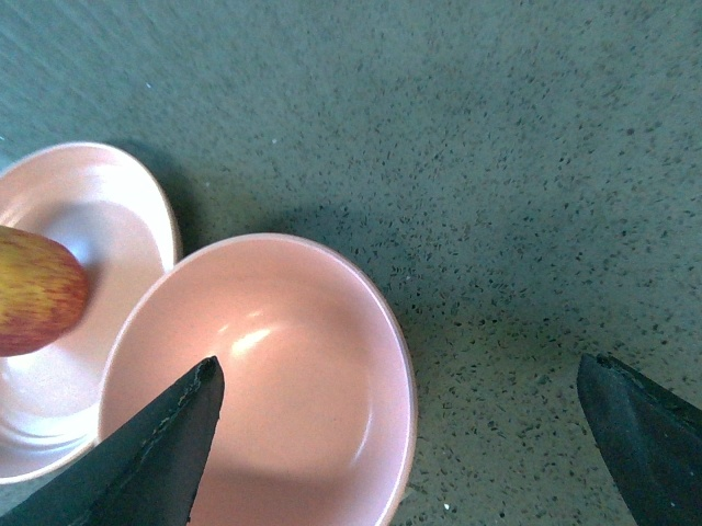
**Question:** the camera and the spot at pixel (680, 82) less than 3 in apart?
**Answer:** no

**Question:** How much more distant from the viewpoint is the spot at pixel (331, 38) than the spot at pixel (678, 115)?
**Answer:** about 2.3 in

**Question:** Along the viewing direction, how far away is the spot at pixel (676, 416)?
**Answer:** about 2.9 in

**Question:** Guess how far the spot at pixel (477, 55) is from the lens.
**Answer:** about 8.4 in

**Question:** how far behind the spot at pixel (658, 181), depth-wise, is the spot at pixel (510, 75)?
**Answer:** about 1.1 in

**Question:** The spot at pixel (331, 38) is how far from the spot at pixel (510, 75)?
**Answer:** about 3.9 in

